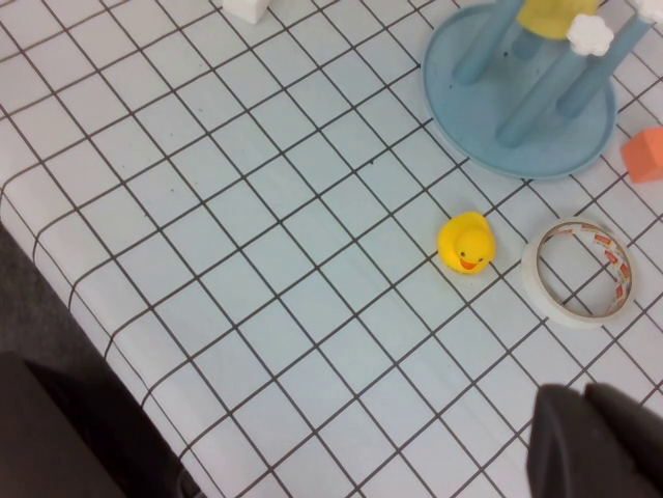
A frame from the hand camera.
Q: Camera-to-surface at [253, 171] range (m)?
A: I'd estimate 0.504 metres.
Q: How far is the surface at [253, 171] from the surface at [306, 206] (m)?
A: I get 0.051 metres.
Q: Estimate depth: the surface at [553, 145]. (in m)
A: Maybe 0.558 metres.
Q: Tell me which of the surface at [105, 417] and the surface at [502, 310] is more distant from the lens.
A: The surface at [105, 417] is farther.
